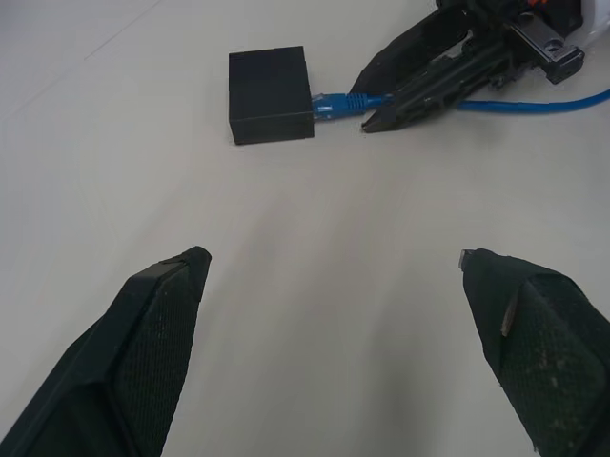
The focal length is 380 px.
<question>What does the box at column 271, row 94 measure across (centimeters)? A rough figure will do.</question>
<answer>about 4 cm</answer>
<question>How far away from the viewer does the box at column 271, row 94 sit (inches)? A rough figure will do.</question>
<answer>about 8 in</answer>
